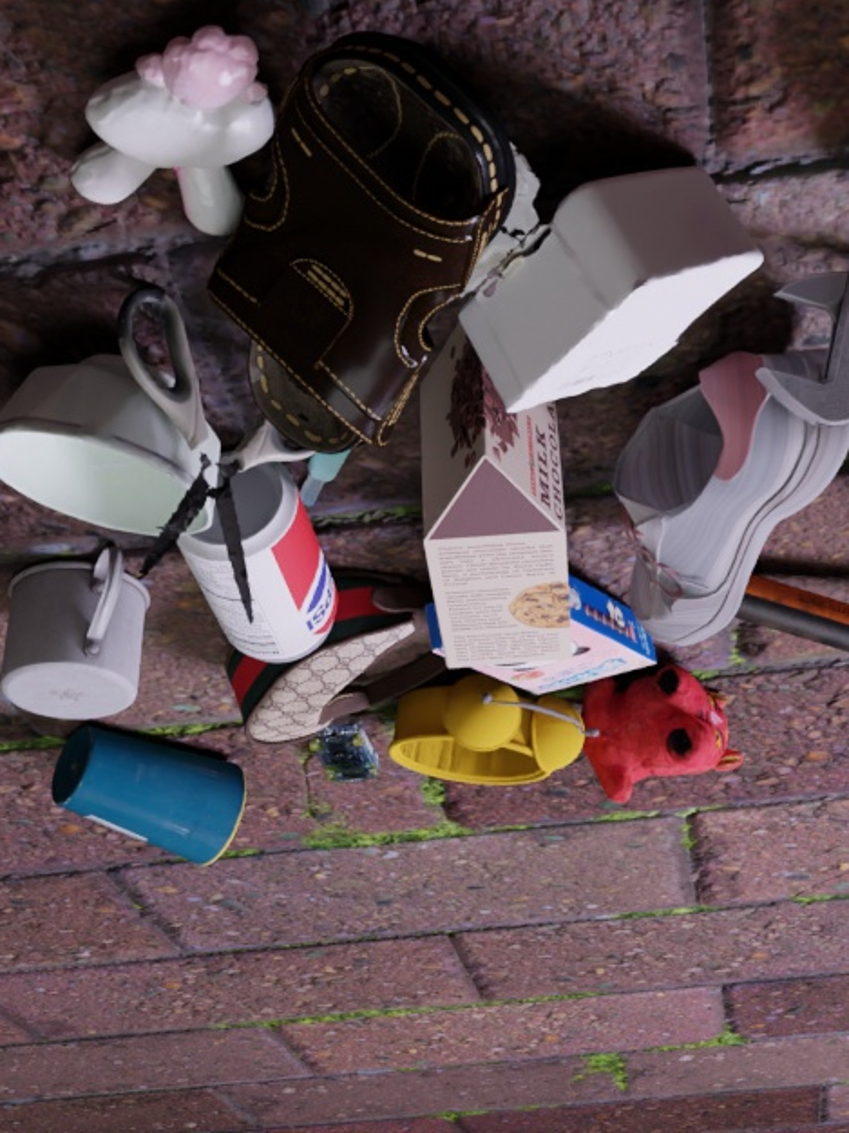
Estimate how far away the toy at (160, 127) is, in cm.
67.1
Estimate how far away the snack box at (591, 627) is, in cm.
102.8
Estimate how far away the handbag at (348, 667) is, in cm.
105.8
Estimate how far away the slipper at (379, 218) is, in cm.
68.6
